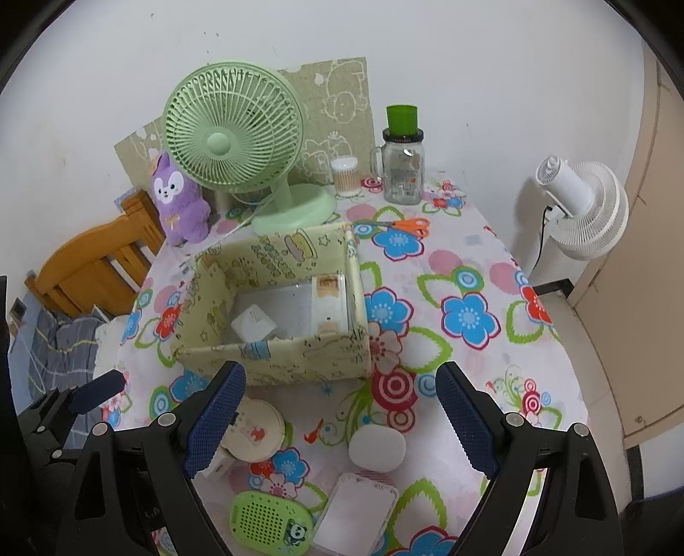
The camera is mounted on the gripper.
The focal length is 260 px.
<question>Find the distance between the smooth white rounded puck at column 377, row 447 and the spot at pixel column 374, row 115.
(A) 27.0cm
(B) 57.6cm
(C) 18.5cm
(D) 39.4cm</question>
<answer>B</answer>
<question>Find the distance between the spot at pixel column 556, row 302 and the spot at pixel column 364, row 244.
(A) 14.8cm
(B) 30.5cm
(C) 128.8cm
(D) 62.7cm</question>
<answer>C</answer>
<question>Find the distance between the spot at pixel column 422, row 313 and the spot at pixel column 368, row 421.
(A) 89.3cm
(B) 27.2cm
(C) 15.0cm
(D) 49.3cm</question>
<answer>C</answer>
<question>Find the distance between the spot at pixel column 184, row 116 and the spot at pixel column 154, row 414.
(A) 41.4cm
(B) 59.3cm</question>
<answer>A</answer>
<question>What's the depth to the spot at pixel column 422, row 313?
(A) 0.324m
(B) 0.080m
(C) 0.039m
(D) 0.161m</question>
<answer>A</answer>
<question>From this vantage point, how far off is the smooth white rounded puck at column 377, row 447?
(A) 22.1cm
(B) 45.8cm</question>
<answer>A</answer>
